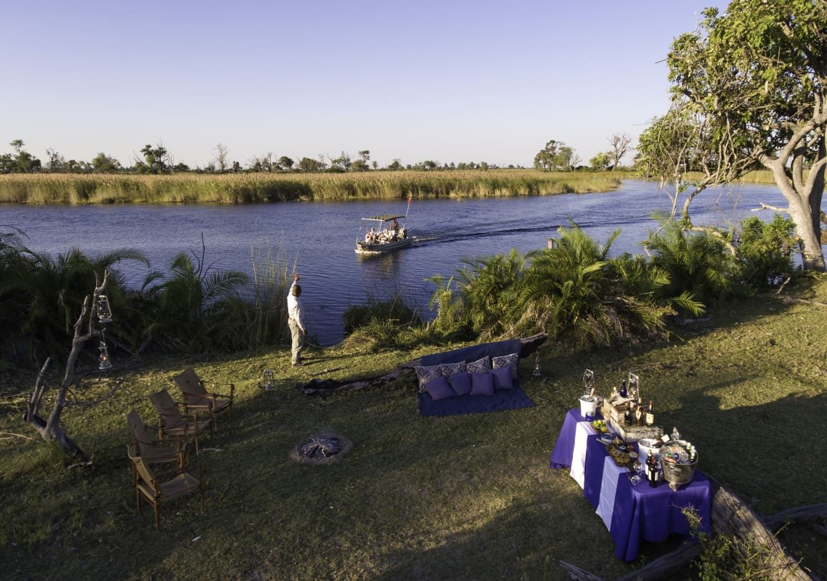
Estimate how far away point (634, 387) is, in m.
6.377
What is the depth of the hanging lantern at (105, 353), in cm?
653.5
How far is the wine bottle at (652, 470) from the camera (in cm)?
471.1
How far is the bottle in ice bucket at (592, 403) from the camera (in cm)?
589.8
